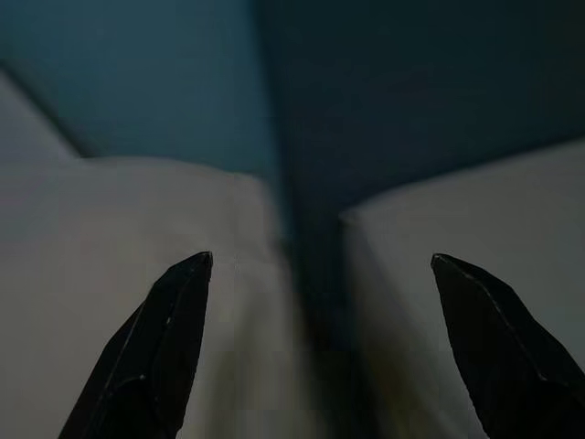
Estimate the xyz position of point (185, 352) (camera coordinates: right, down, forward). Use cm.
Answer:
(-2.4, 3.2, 8.6)

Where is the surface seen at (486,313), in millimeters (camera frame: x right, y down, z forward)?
(45, 23, 84)

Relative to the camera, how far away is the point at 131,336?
0.075m

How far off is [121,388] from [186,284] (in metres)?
0.028

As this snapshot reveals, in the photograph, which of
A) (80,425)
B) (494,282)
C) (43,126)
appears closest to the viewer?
(80,425)

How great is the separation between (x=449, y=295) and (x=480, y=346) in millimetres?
18

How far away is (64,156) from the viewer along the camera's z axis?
359 millimetres

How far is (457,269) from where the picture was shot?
9.9 cm

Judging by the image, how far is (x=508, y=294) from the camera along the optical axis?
0.085 m

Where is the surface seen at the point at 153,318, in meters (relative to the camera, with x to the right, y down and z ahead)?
(-0.029, 0.022, 0.078)

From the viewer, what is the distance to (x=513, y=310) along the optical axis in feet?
0.262

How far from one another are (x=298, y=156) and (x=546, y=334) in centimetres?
34.3

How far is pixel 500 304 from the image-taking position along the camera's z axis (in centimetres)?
8.1

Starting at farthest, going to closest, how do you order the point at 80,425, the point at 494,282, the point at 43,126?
the point at 43,126, the point at 494,282, the point at 80,425

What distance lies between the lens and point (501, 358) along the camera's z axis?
78mm

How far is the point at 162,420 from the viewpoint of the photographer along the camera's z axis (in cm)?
7.3

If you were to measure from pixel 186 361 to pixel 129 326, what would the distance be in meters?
0.017

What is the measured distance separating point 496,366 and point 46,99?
467 mm

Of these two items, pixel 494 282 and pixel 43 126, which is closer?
pixel 494 282

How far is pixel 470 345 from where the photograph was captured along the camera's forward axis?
9.1 cm

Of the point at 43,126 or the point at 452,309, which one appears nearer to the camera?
the point at 452,309
